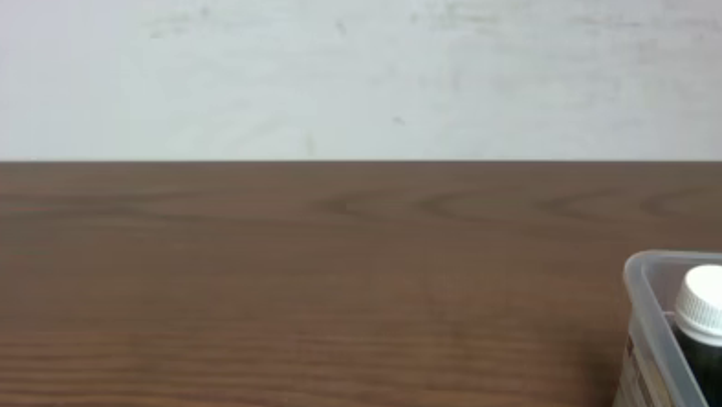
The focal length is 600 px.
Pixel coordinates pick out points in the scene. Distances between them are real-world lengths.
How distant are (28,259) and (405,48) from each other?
364mm

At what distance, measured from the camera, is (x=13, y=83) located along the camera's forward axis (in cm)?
60.1

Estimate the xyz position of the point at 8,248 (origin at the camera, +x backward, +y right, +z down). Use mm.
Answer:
(-485, -275, 36)

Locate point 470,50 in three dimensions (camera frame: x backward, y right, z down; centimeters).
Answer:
(-57.0, 10.4, -14.4)

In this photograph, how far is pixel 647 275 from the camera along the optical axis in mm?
265

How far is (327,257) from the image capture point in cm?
46.0

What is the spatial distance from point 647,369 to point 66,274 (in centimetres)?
40.0

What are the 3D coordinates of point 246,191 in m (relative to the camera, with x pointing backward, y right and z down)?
(-0.565, -0.105, -0.010)

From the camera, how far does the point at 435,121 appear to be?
23.76 inches

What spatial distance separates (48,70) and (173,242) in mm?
238

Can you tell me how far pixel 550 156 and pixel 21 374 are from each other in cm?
49.8

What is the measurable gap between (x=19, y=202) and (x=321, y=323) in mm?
332

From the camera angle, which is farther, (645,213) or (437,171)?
(437,171)

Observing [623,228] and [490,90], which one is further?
[490,90]

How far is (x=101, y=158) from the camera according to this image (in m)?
0.63

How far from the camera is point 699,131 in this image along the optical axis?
0.60 m

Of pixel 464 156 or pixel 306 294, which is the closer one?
pixel 306 294

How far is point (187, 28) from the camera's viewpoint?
57.1cm

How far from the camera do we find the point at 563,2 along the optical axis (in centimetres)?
54.7

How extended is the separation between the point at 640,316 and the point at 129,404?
26.9 cm

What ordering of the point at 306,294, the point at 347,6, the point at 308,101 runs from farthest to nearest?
the point at 308,101, the point at 347,6, the point at 306,294

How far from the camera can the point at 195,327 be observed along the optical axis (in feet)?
1.28

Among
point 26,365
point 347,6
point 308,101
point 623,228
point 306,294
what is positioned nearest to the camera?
point 26,365
